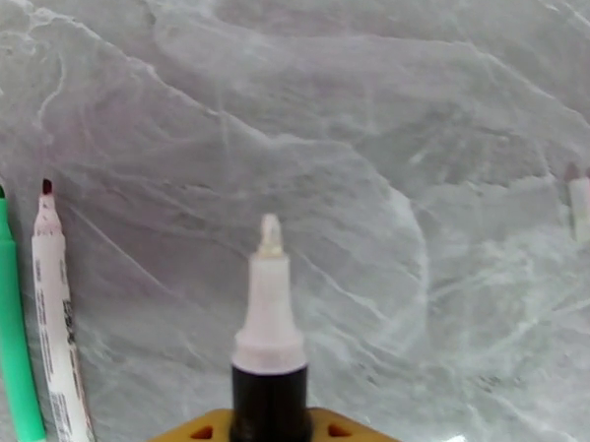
- Reading the image from left to right, which do you come to first, the green pen seen at [13, 327] or the black pen seen at [269, 406]?
= the green pen
- If a cloth is pulled across the picture starting from the left edge, which gets covered first: the black pen seen at [269, 406] or the green pen seen at [13, 327]?
= the green pen
- In a 1x2 grid whose cells are indexed by increasing x, which cell contains the white pen seen at [60, 327], column 0 or column 1?
= column 0
- With pixel x increasing to the right, is the white pen seen at [60, 327]'s x-coordinate minus the image centre's x negative or positive?
= negative
